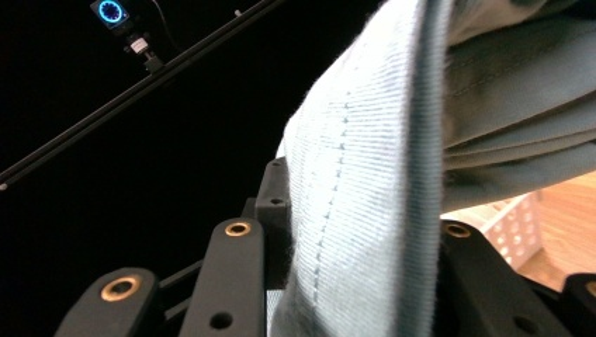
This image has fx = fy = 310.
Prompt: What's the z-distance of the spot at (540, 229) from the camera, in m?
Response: Its depth is about 0.262 m.

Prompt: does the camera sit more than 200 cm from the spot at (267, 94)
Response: No

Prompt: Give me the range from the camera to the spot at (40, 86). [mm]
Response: It's roughly 831 mm from the lens.

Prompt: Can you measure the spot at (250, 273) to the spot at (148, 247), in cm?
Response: About 113.0 cm apart.

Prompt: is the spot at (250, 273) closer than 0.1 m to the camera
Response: Yes

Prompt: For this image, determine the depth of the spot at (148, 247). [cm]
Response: Roughly 104.3 cm from the viewpoint.

